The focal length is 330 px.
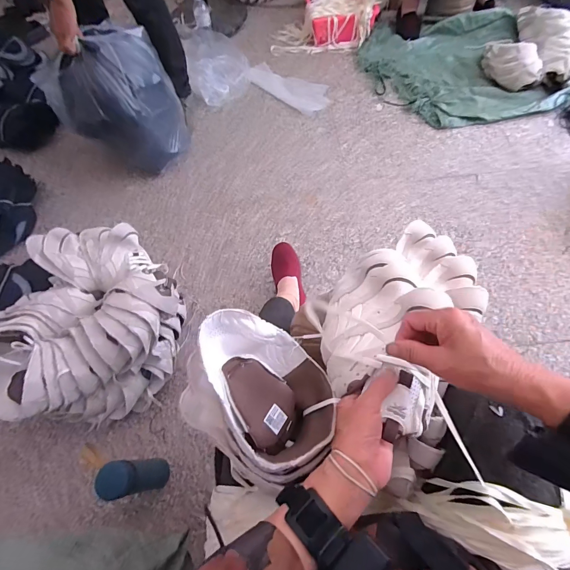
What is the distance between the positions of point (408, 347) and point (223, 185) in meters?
1.00

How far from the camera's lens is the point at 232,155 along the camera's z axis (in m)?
1.25

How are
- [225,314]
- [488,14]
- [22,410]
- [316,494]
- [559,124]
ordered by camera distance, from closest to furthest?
[316,494]
[225,314]
[22,410]
[559,124]
[488,14]

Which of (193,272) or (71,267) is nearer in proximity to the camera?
(71,267)

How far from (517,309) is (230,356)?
0.90 meters

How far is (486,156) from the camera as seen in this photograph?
1.18 m

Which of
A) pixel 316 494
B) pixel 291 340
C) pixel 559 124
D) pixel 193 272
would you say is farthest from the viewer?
pixel 559 124

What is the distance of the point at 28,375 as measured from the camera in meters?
0.65

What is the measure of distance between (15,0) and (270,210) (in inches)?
72.76

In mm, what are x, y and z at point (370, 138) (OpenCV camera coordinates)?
(323, -553, 1248)

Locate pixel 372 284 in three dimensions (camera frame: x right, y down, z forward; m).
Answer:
(0.131, 0.000, 0.498)

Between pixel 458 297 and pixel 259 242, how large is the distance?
0.68m

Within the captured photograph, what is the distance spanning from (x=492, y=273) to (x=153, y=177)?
1.16 meters

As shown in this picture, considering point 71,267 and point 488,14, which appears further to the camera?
point 488,14

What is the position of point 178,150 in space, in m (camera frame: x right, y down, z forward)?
(-0.380, -0.480, 1.177)

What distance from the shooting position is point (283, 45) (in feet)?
4.96

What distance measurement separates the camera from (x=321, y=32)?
1.47 metres

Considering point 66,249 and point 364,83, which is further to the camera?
point 364,83

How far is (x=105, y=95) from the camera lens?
3.170 ft

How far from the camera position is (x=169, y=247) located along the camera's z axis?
107.0cm

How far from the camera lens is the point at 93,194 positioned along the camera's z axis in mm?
1158

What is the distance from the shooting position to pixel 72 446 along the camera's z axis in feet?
2.73

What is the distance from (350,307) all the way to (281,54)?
1.46m
